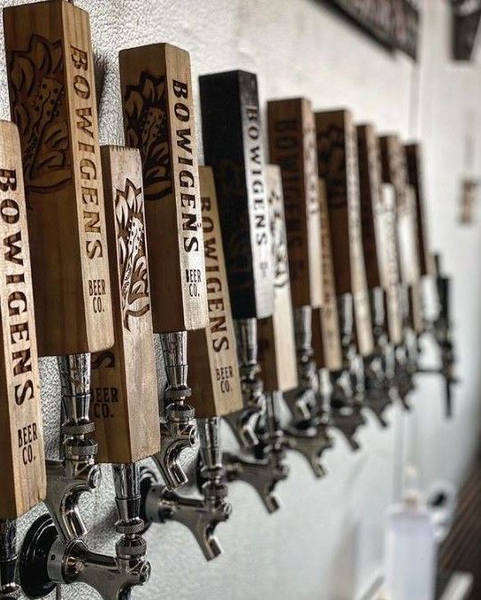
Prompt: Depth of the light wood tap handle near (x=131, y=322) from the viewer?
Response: 86.3 centimetres.

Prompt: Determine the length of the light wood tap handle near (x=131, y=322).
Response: 20.0 centimetres.

